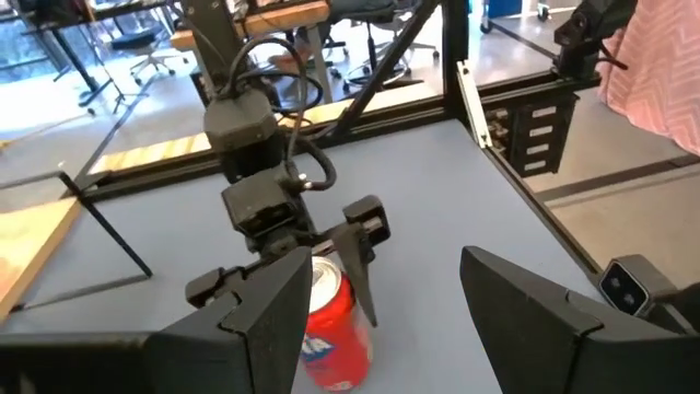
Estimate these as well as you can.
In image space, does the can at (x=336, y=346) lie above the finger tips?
no

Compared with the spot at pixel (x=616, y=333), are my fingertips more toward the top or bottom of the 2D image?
top

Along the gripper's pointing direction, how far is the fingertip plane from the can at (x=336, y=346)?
5 in

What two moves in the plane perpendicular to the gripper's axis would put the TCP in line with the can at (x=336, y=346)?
1 in to the left / 6 in down

